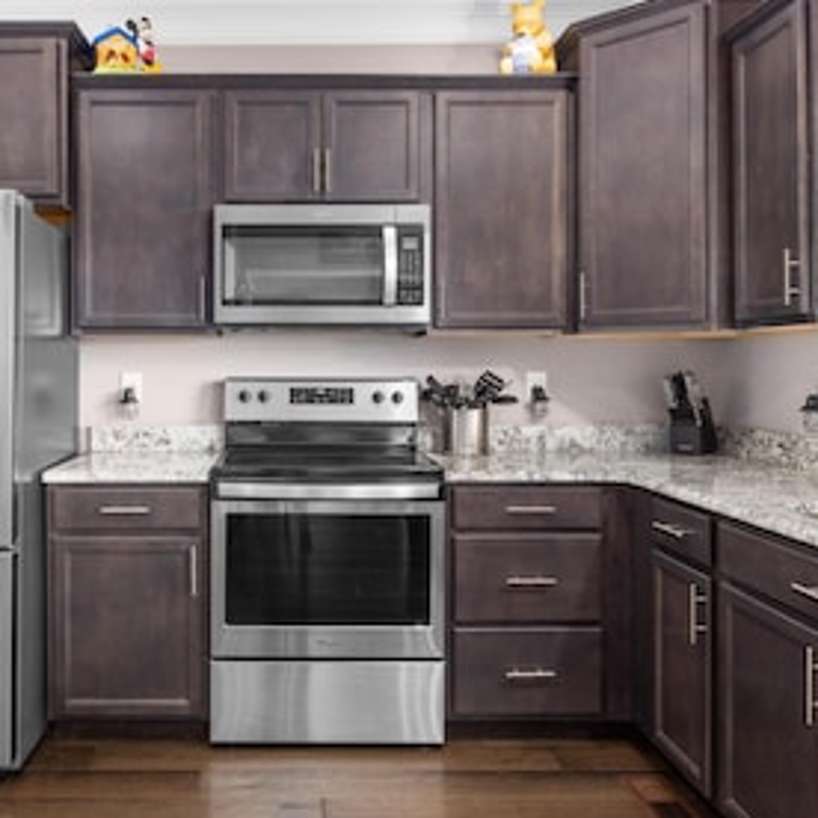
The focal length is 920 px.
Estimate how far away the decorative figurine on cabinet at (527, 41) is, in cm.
340.4
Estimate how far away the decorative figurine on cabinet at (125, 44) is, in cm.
339.4
